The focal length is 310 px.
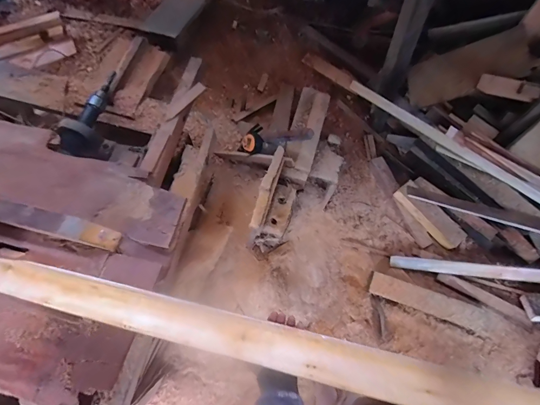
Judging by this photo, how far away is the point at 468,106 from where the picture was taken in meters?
1.316

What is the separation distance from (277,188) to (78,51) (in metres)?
1.483

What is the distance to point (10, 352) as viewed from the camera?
28.26 inches

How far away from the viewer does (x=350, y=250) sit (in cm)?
128.3

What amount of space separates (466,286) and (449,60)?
0.878 metres

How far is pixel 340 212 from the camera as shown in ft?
4.455

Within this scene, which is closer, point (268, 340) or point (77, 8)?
point (268, 340)

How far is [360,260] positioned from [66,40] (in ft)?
6.416

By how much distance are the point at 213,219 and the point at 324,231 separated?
0.471 meters

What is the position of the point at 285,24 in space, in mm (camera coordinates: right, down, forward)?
(87, -965, 1715)

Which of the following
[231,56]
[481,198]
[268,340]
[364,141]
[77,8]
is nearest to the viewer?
[268,340]

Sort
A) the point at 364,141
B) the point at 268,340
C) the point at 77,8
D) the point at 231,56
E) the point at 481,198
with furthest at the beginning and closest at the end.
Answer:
the point at 77,8 → the point at 231,56 → the point at 364,141 → the point at 481,198 → the point at 268,340

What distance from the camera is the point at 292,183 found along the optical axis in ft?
3.716

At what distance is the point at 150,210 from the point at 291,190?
472 mm

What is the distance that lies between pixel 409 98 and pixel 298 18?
0.800 metres

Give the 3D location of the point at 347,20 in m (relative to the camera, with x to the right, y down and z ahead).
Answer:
(0.410, -0.963, 1.673)

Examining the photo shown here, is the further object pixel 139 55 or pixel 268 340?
pixel 139 55

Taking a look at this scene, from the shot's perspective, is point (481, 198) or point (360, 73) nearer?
point (481, 198)

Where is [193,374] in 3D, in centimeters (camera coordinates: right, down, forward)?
(-28.6, 64.8, 117.2)

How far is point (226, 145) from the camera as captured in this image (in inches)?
47.42

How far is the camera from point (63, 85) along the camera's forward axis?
1.305 meters

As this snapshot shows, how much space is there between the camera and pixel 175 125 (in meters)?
1.010

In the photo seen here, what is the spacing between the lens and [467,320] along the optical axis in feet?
3.859
